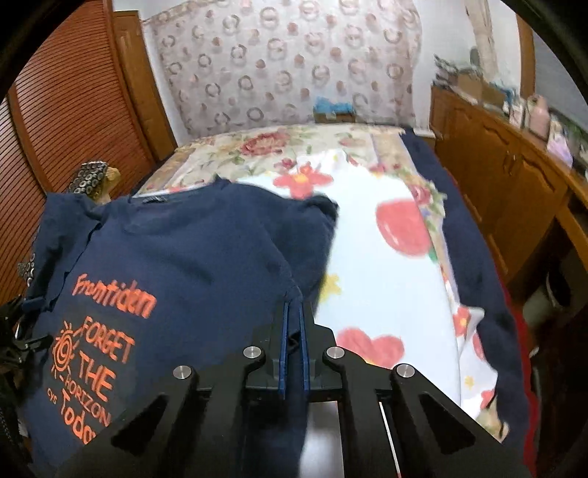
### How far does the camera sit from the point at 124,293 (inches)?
roughly 6.8 inches

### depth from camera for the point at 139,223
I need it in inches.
roughly 9.4 inches

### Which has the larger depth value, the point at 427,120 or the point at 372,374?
the point at 427,120

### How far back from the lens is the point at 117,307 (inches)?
roughly 6.4 inches

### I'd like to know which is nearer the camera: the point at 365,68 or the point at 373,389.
the point at 373,389

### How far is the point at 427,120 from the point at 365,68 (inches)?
roughly 26.8 inches

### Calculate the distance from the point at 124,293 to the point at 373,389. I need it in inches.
roughly 8.5 inches

